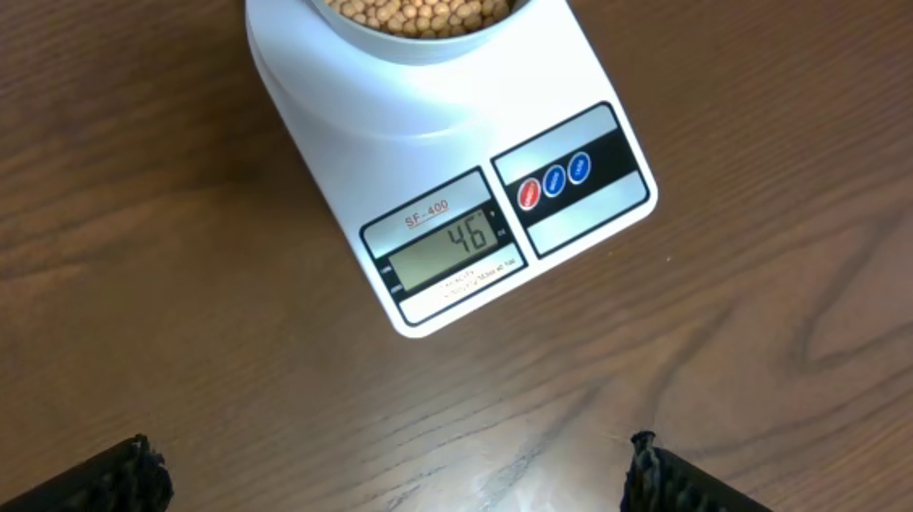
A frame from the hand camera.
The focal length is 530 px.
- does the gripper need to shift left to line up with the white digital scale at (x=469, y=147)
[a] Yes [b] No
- b
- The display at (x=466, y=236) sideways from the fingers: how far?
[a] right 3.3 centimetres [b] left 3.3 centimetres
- a
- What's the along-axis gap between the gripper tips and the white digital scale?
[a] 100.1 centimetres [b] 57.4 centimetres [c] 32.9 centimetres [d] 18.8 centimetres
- d
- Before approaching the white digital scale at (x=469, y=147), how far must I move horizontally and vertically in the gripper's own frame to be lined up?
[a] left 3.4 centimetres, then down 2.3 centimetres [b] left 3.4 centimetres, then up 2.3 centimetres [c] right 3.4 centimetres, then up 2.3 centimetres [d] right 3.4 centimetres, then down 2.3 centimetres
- c
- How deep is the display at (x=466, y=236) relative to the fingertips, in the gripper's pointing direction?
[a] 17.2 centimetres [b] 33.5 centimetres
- a
